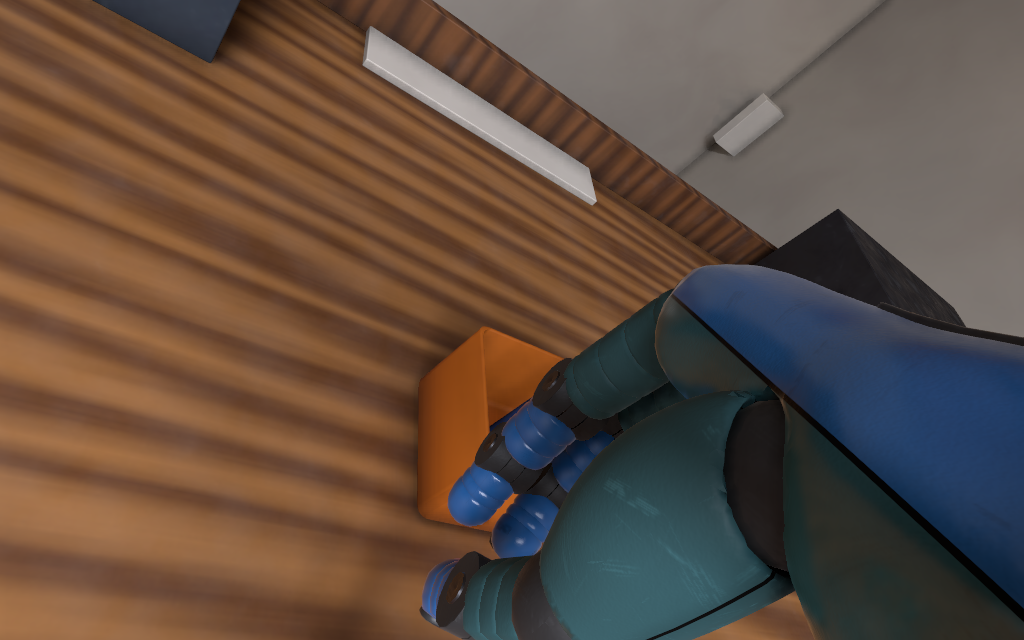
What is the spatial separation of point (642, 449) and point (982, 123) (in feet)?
6.332

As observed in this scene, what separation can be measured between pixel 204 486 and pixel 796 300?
1.321 feet

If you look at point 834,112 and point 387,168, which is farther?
point 834,112

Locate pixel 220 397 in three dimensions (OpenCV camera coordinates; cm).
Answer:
(-20.2, 5.4, 44.1)

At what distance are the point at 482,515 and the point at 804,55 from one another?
7.472 ft

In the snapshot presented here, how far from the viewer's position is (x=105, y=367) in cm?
40.3

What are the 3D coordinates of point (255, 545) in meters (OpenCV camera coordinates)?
(-0.163, 0.143, 0.404)

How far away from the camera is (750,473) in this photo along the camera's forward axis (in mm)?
79

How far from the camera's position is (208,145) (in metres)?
0.556

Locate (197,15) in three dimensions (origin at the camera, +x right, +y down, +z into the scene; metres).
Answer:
(-0.284, -0.275, 0.574)

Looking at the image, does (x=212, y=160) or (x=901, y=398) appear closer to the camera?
(x=901, y=398)

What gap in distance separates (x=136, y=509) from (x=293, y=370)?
0.484 ft

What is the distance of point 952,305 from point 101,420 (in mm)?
1678

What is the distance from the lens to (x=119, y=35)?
55.7cm

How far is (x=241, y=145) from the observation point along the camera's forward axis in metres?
0.581

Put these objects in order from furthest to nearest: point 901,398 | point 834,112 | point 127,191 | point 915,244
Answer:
point 834,112 → point 915,244 → point 127,191 → point 901,398

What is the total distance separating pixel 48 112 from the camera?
1.551 feet

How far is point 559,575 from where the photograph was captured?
98mm

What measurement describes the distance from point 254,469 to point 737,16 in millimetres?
1994

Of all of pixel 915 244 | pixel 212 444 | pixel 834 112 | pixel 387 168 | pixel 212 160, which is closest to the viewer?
pixel 212 444

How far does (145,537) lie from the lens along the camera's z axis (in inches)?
14.47

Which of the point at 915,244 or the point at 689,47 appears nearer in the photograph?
the point at 915,244

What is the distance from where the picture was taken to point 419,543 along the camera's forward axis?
1.579ft
